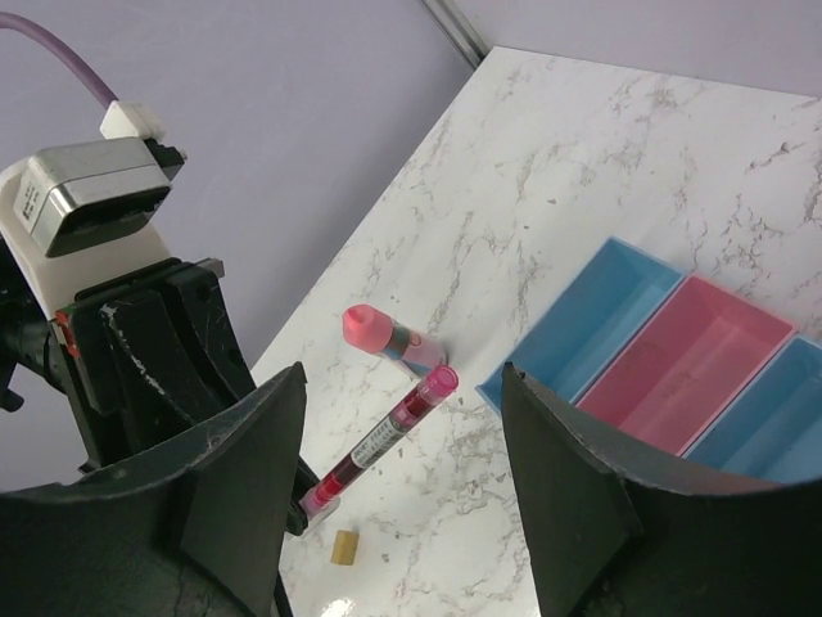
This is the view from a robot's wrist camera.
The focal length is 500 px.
Prompt: To center the gripper on the pink bin at (695, 366), go left or right?
Response: It's right for the pink bin at (695, 366).

Prompt: Along the gripper's axis, how far is the pink cylinder at (385, 337) ahead of the jaws?
Response: I'd say 21.2 centimetres.

Prompt: Determine if the end effector, advanced 8 centimetres along its pointing direction, would still be short of the pink bin at (695, 366). Answer yes or no.
Response: Yes

